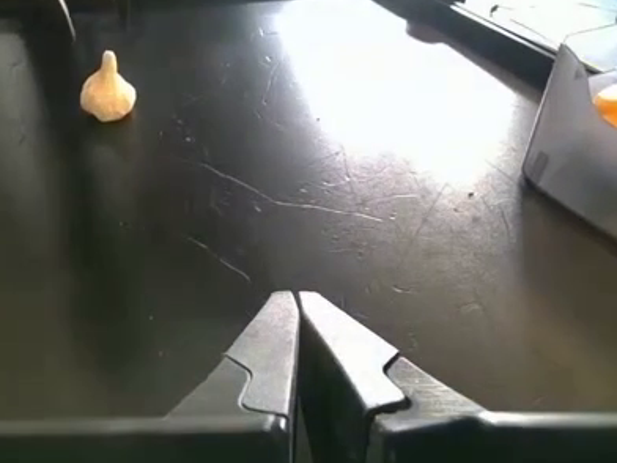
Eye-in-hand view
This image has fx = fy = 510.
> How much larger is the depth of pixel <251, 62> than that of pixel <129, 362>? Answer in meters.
0.228 m
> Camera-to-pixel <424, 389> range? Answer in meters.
0.067 m
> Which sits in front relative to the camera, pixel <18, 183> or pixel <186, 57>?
Pixel <18, 183>
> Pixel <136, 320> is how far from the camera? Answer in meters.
0.214 m
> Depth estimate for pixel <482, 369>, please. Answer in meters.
0.222 m
